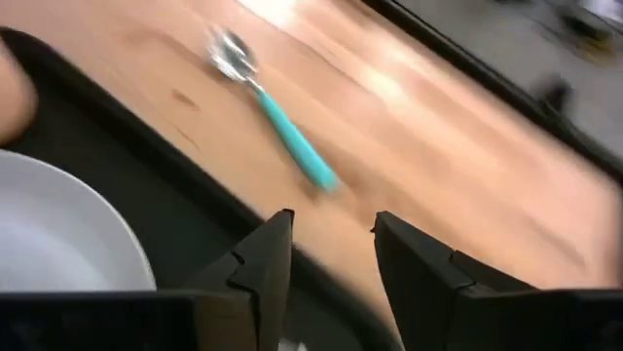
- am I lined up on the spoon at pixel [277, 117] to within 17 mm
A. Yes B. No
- B. No
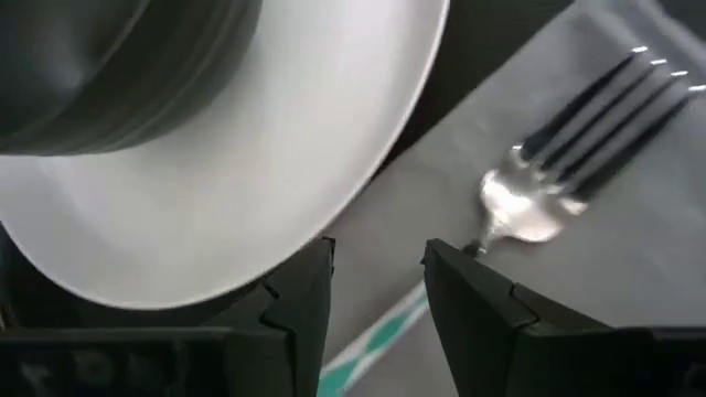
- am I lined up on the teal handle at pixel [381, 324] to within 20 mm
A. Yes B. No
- B. No
